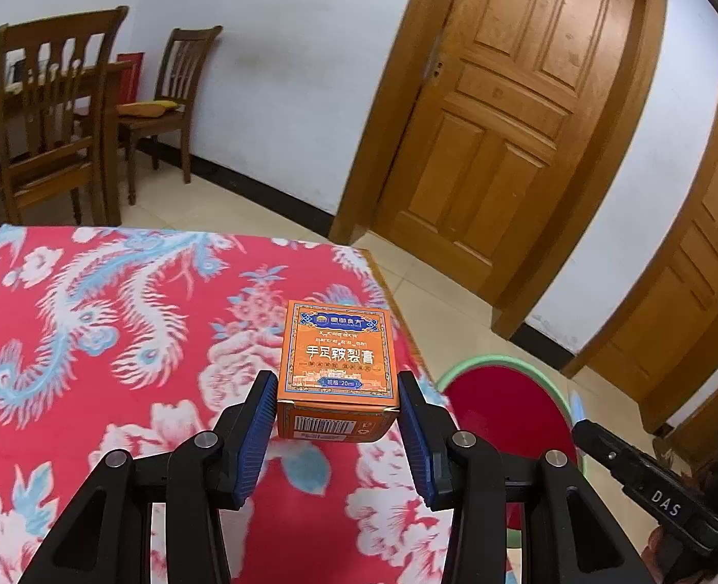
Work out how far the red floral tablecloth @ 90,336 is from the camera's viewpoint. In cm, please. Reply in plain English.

20 centimetres, roughly.

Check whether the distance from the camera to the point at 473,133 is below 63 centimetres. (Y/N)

N

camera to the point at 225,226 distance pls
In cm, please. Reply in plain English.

About 135 centimetres.

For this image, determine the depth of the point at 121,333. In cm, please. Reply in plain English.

About 22 centimetres.

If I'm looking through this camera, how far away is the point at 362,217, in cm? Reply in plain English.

Depth: 151 centimetres.

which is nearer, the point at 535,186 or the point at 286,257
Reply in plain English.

That would be the point at 286,257.

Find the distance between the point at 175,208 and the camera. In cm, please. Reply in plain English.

That's 134 centimetres.

